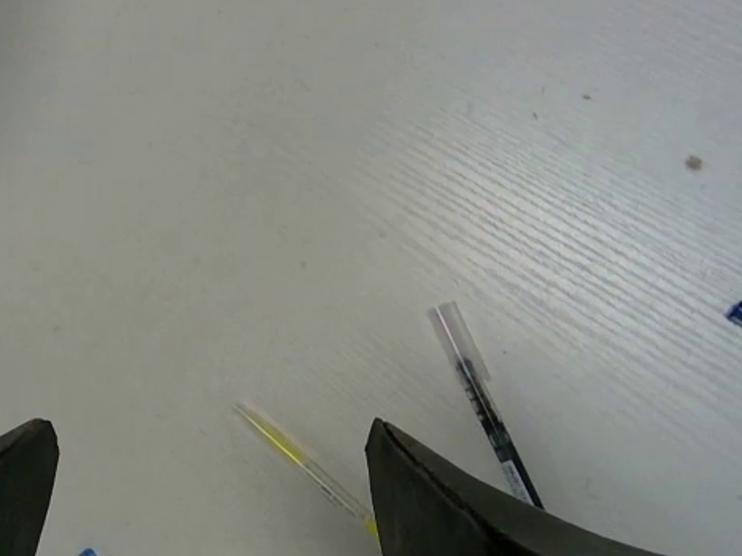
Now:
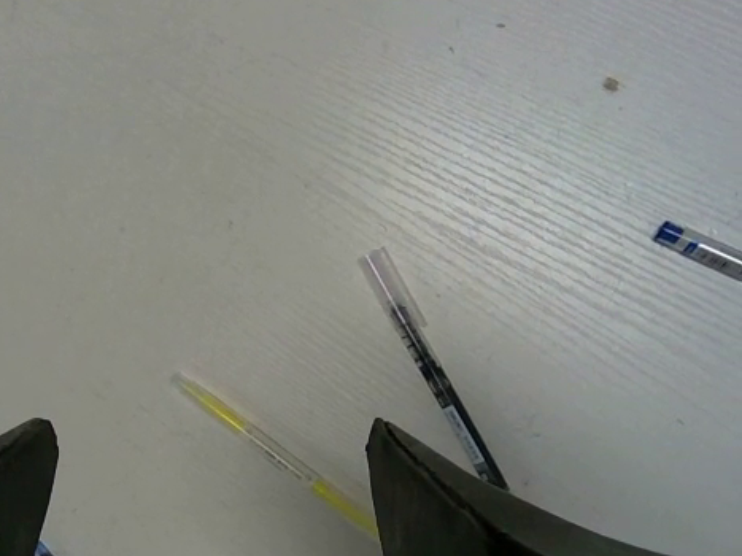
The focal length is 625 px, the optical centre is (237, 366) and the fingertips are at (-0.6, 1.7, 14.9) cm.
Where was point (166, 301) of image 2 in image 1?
[234, 333]
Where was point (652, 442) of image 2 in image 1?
[712, 516]
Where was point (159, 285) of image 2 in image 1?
[229, 317]
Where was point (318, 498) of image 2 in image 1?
[369, 537]
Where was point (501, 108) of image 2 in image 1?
[581, 177]
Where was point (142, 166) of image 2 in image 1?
[222, 202]
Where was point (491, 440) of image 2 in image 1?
[547, 498]
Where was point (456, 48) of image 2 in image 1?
[540, 115]
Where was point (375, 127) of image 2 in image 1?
[454, 185]
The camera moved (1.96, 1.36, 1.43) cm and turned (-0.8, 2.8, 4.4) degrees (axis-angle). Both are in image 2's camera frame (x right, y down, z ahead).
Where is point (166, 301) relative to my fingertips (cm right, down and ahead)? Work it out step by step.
In image 1: (234, 333)
Lens distortion: small
With the camera's turn undone = (234, 333) rotated by (0.8, -2.8, -4.4) degrees = (201, 326)
Disparity in x = 201 - 166 = 35 px
Pixels from centre = 201 - 237 = -36 px
Depth = (focal length · move right - pixels from centre · move ahead) / disparity = (625 · 1.96 - (-36) · 1.43) / 35 = (1225 - (-51.48)) / 35 = 1276.48 / 35 = 36.5 cm
Right of the camera = (x - centre x) · depth / focal length = (166 - 237) · 36.5 / 625 = -4.1 cm
Down from the camera = (y - centre y) · depth / focal length = (301 - 366) · 36.5 / 625 = -3.8 cm
Offset = (right, down, depth) - fingertips = (-4.1, -3.8, 36.5) - (-0.6, 1.7, 14.9) = (-3.5, -5.5, 21.6) cm
Would closing now pinch that exact spot? no
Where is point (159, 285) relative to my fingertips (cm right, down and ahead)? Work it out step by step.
In image 1: (229, 317)
Lens distortion: small
With the camera's turn undone = (229, 317) rotated by (0.8, -2.8, -4.4) degrees = (194, 310)
Disparity in x = 194 - 159 = 35 px
Pixels from centre = 194 - 237 = -43 px
Depth = (focal length · move right - pixels from centre · move ahead) / disparity = (625 · 1.96 - (-43) · 1.43) / 35 = (1225 - (-61.49)) / 35 = 1286.49 / 35 = 36.8 cm
Right of the camera = (x - centre x) · depth / focal length = (159 - 237) · 36.8 / 625 = -4.6 cm
Down from the camera = (y - centre y) · depth / focal length = (285 - 366) · 36.8 / 625 = -4.8 cm
Offset = (right, down, depth) - fingertips = (-4.6, -4.8, 36.8) - (-0.6, 1.7, 14.9) = (-4.0, -6.5, 21.9) cm
Would closing now pinch that exact spot? no
